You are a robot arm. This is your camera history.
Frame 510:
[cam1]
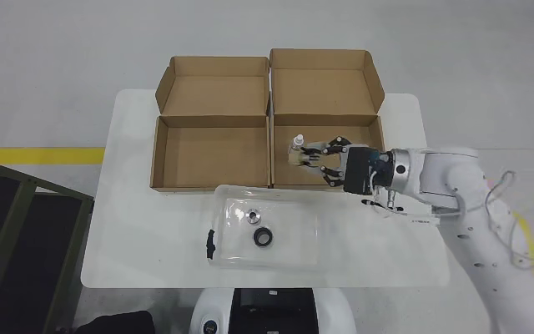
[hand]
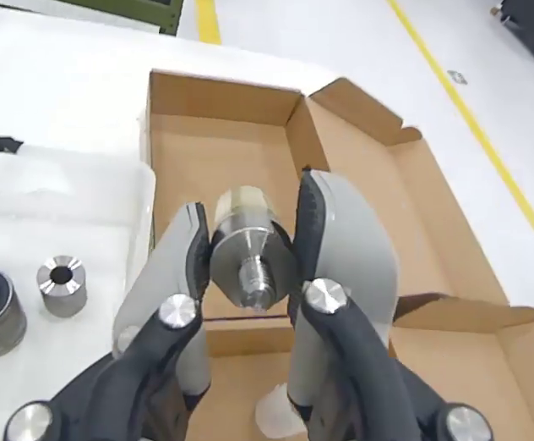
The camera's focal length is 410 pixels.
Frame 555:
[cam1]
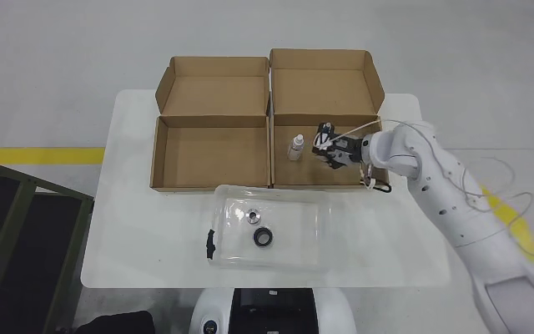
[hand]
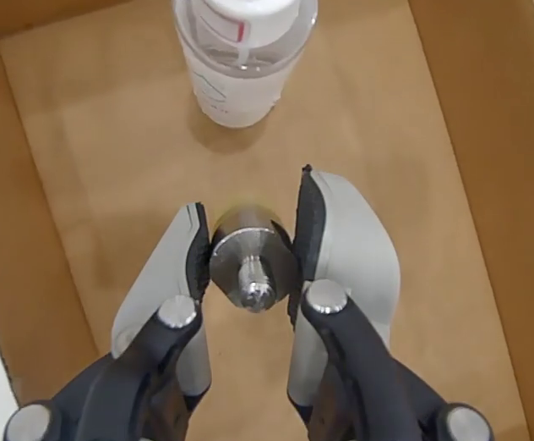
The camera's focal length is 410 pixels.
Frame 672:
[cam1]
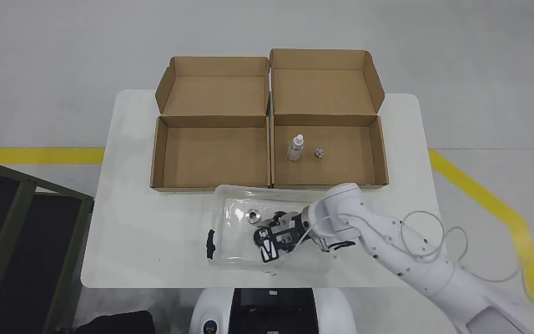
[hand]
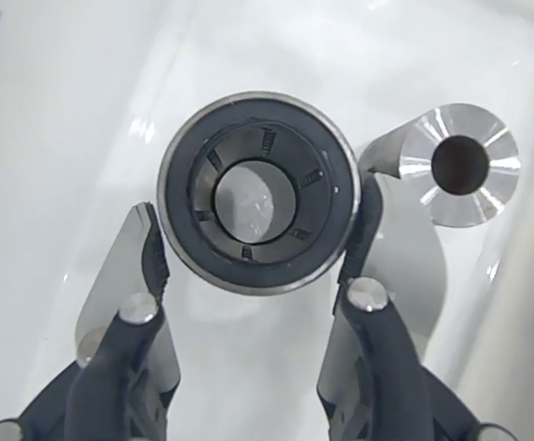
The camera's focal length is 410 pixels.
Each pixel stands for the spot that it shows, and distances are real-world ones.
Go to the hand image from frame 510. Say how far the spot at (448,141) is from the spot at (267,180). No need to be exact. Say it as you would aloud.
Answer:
Sixty-three inches
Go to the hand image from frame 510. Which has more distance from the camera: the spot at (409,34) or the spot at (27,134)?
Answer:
The spot at (409,34)
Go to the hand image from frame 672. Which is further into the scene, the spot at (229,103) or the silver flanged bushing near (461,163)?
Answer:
The silver flanged bushing near (461,163)
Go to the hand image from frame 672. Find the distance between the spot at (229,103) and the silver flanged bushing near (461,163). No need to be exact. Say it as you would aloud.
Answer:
Three inches
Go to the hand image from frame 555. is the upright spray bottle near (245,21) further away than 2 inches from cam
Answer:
Yes
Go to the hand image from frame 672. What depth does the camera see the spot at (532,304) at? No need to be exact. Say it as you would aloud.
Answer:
Six inches
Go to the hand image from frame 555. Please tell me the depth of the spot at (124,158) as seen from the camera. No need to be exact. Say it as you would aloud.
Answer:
Eight inches
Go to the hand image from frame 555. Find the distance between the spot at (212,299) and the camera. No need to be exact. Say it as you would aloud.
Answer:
Eight inches
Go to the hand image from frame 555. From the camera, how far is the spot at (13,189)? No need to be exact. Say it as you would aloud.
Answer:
Seven inches
